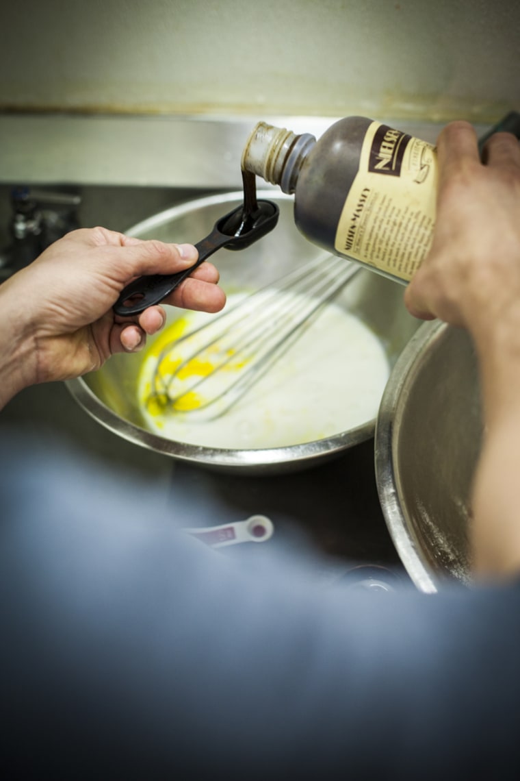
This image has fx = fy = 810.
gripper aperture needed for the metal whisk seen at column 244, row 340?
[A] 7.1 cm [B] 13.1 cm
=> A
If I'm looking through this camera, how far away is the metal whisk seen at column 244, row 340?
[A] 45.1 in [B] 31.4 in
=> B
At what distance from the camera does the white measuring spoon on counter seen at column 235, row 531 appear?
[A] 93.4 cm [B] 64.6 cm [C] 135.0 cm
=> B
